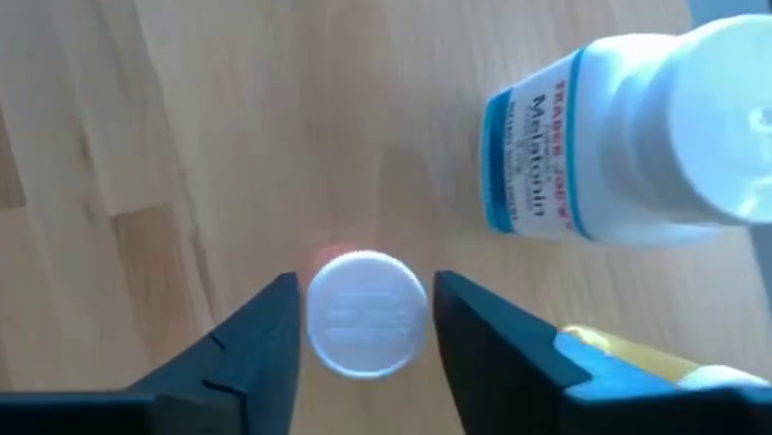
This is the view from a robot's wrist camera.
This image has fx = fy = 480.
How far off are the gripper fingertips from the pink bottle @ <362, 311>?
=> Approx. 0.007 meters.
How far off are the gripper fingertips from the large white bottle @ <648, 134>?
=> Approx. 0.063 meters.
